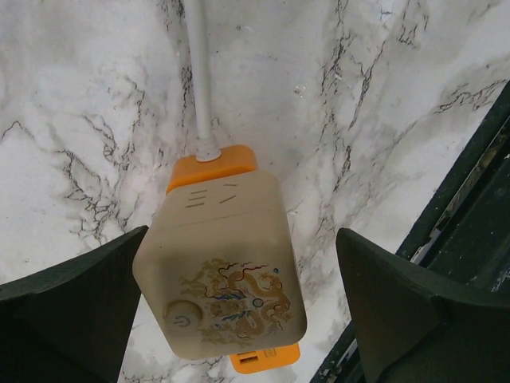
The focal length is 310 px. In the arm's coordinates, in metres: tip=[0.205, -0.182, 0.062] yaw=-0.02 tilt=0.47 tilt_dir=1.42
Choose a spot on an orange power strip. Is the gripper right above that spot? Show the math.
Orange power strip: pixel (237, 159)
Where the gripper would land: (243, 234)
Offset right in the image ~ -0.002 m
Offset up in the image ~ 0.030 m
Image right, in the arm's axes = (cos(yaw), sin(yaw)) = (cos(-0.02), sin(-0.02)) = (1.000, -0.020)
Image up, in the arm's axes = (-sin(yaw), cos(yaw)) = (0.020, 1.000)
Move = offset right * image right + offset up * image up = -0.002 * (1.000, -0.020) + 0.030 * (0.020, 1.000) = (-0.001, 0.030) m
New position = tip + move = (0.205, -0.182) + (-0.001, 0.030) = (0.204, -0.152) m
Distance to move = sqrt((-0.001)**2 + 0.030**2) = 0.030 m
Lined up (within 0.02 m)? 0.030 >= 0.02, so no
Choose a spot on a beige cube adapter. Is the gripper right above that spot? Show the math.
Beige cube adapter: pixel (215, 273)
Where the gripper would land: (243, 234)
Offset right in the image ~ -0.009 m
Offset up in the image ~ 0.013 m, ignoring height (the point only appears below the landing spot because of the viewpoint)
Image right, in the arm's axes = (cos(yaw), sin(yaw)) = (cos(-0.02), sin(-0.02)) = (1.000, -0.020)
Image up, in the arm's axes = (-sin(yaw), cos(yaw)) = (0.020, 1.000)
Move = offset right * image right + offset up * image up = -0.009 * (1.000, -0.020) + 0.013 * (0.020, 1.000) = (-0.009, 0.013) m
New position = tip + move = (0.205, -0.182) + (-0.009, 0.013) = (0.196, -0.169) m
Distance to move = sqrt((-0.009)**2 + 0.013**2) = 0.016 m
Lined up (within 0.02 m)? 0.016 < 0.02, so yes
